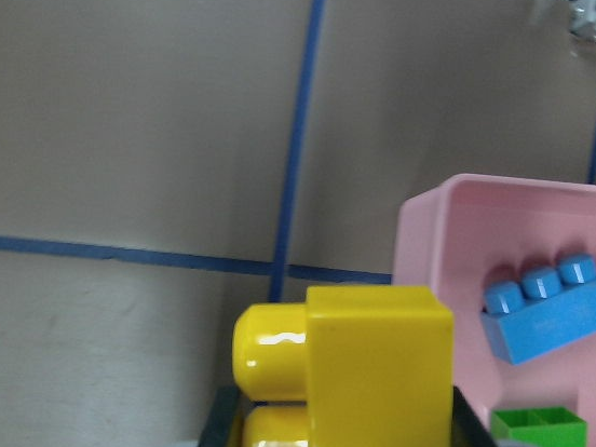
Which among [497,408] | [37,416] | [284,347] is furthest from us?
[497,408]

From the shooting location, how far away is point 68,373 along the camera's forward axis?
14.41 inches

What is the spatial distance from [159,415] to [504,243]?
11.73 inches

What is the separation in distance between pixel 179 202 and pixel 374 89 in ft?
0.564

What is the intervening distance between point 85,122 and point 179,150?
0.069m

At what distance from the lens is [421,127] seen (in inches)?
15.44

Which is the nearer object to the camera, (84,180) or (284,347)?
(284,347)

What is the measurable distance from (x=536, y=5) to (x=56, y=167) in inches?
15.40

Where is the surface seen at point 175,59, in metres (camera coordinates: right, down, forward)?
(-0.091, -0.121, 0.373)

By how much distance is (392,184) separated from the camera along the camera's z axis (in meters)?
0.390

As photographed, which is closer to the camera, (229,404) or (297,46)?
(229,404)

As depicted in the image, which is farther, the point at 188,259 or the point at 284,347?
the point at 188,259

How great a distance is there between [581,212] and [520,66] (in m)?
0.125

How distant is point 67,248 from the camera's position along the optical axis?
1.199ft

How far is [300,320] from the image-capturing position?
0.444 feet

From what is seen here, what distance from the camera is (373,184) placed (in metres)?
0.389

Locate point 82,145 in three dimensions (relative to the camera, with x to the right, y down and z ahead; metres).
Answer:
(-0.156, -0.057, 0.366)

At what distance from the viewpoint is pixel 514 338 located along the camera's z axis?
36.8cm

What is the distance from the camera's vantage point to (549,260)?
40.3 cm

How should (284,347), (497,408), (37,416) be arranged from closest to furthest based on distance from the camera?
1. (284,347)
2. (37,416)
3. (497,408)

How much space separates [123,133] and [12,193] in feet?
0.293

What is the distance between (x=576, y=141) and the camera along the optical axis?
1.331ft

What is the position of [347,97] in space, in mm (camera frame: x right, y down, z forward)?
(38, -97, 386)
